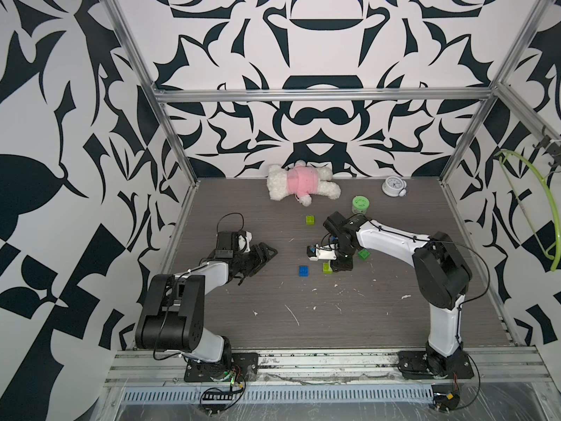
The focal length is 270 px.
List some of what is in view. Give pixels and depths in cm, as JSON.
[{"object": "white alarm clock", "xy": [392, 186], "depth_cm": 115.9}, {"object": "white plush teddy pink shirt", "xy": [303, 181], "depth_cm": 109.6}]
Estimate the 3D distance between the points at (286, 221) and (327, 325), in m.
0.43
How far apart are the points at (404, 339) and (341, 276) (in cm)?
26.7
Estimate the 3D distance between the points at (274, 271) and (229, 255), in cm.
23.6
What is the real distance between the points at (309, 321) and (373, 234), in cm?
38.7
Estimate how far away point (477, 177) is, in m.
1.05
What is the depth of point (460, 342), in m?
0.65
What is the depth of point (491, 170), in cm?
96.7
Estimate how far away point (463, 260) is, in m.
0.54
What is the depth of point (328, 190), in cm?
112.9
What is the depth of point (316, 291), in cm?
90.0
